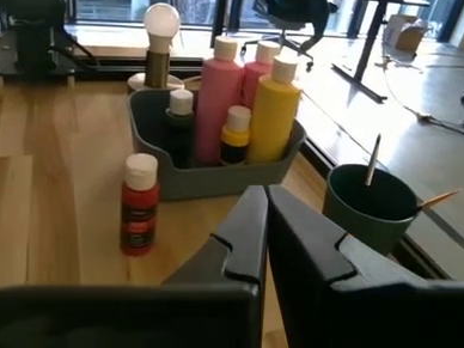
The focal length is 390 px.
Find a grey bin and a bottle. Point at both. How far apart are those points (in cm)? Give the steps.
Grey bin: pixel (196, 182), depth ≈ 43.4 cm
Bottle: pixel (276, 104), depth ≈ 43.2 cm
Gap in the image plane ≈ 12.5 cm
Depth gap = 43.4 − 43.2 = 0.2 cm
Straight-line distance = √(gap in the image plane² + depth gap²) = √(12.5² + 0.2²) = 12.5 cm
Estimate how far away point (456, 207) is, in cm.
199.1
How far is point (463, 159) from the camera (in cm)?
247.1
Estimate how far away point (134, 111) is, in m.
0.485
